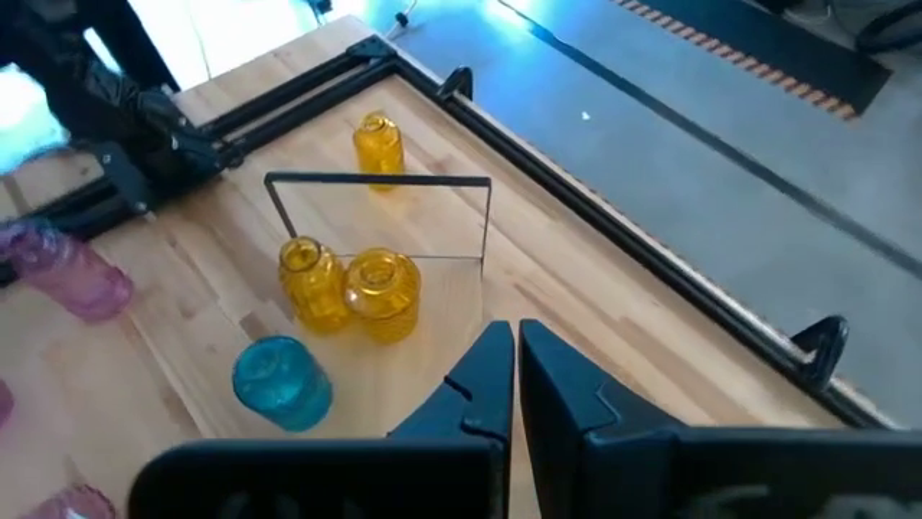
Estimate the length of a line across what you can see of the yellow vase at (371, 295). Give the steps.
Physical size ≈ 6.6 cm
Opposite edges: (346, 295), (419, 295)
Apparent size = 419 - 346 = 73 px
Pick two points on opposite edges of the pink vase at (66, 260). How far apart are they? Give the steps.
Physical size ≈ 6.1 cm
Opposite edges: (45, 293), (78, 242)
Apparent size = √((78 - 45)² + (293 - 242)²) = 61 px
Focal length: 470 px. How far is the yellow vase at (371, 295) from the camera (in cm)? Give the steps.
Distance from the camera = focal length · physical size / apparent size = 470 · 6.6 / 73 = 42.5 cm
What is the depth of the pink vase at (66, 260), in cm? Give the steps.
Distance from the camera = focal length · physical size / apparent size = 470 · 6.1 / 61 = 47.0 cm
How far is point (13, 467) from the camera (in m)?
0.45
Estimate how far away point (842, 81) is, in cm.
212.1
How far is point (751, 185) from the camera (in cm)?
179.3
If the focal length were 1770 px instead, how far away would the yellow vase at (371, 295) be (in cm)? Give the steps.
Distance from the camera = focal length · physical size / apparent size = 1770 · 6.6 / 73 = 160.0 cm
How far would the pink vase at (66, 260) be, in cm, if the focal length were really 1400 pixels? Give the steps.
Distance from the camera = focal length · physical size / apparent size = 1400 · 6.1 / 61 = 140.0 cm
